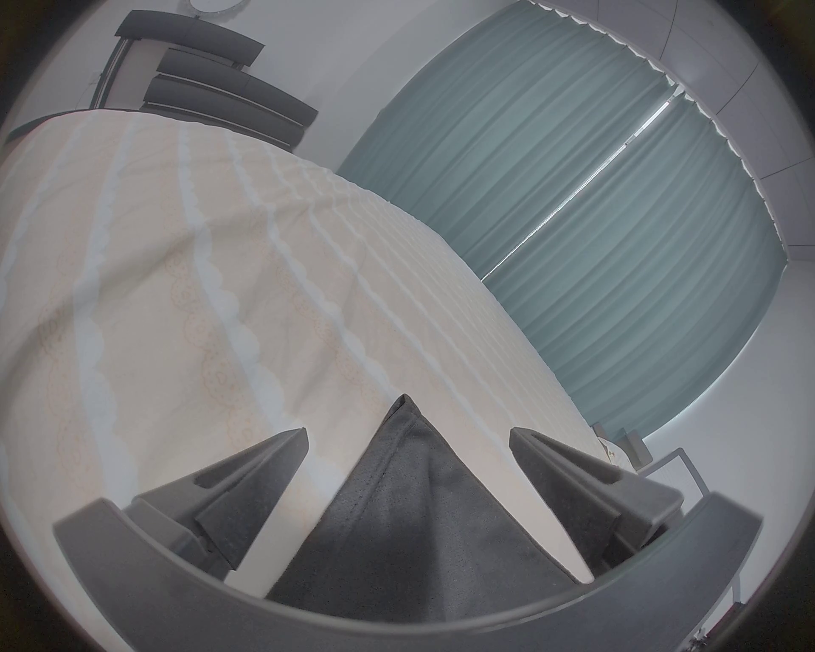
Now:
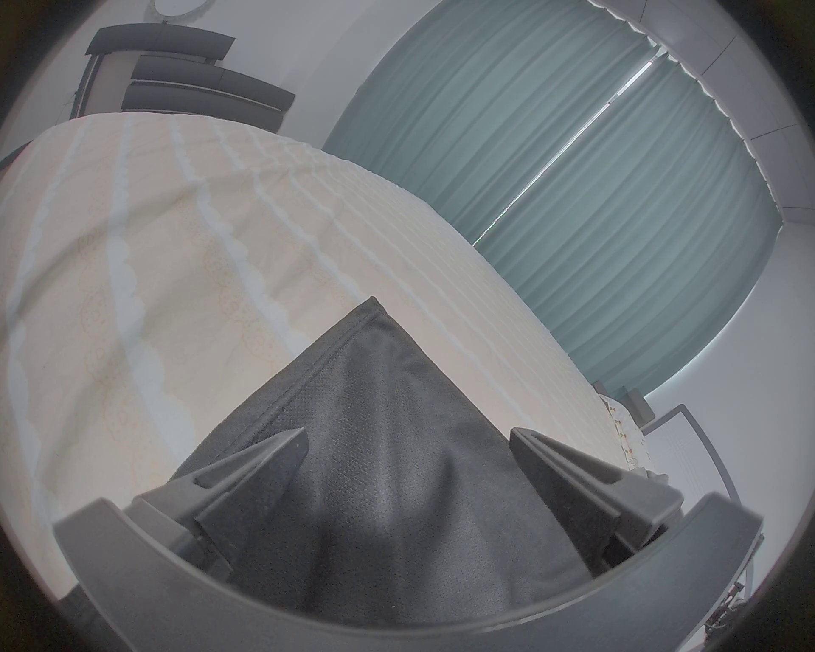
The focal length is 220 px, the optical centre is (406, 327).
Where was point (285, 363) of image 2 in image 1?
[319, 510]
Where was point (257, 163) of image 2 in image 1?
[272, 194]
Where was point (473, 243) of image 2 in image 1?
[484, 281]
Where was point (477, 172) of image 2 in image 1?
[492, 207]
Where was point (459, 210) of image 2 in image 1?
[471, 244]
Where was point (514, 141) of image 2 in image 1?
[531, 178]
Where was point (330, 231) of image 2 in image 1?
[354, 295]
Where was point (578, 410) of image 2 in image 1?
hidden
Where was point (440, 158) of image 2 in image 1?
[456, 189]
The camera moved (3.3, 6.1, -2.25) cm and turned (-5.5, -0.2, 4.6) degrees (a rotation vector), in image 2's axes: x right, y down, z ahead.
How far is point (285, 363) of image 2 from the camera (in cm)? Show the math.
Same point in image 1: (319, 510)
Lens distortion: too large to triangulate
Depth by eye ≈ 11.1 cm
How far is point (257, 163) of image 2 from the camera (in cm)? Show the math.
Same point in image 1: (272, 194)
Lens distortion: too large to triangulate
Depth by eye ≈ 22.7 cm
